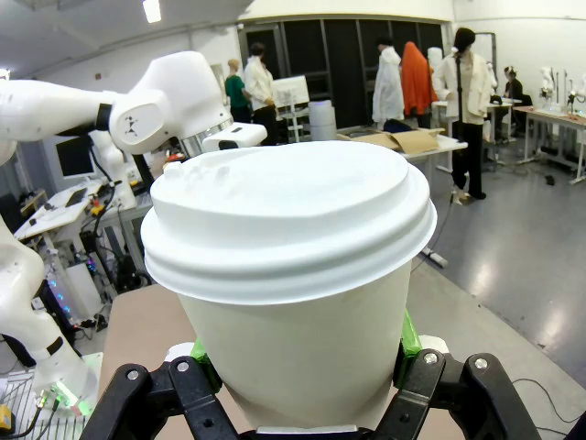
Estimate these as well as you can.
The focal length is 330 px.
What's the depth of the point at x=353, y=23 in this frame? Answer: 564 cm
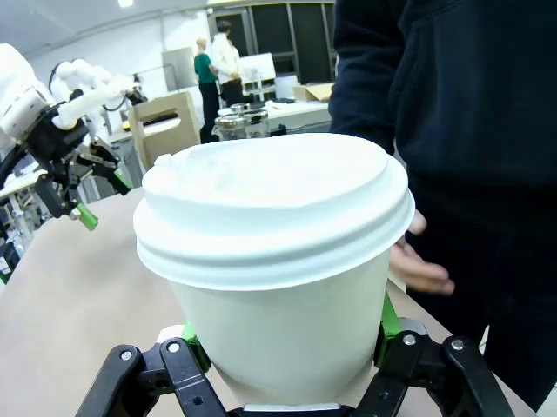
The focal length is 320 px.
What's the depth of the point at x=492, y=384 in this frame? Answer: 7 cm
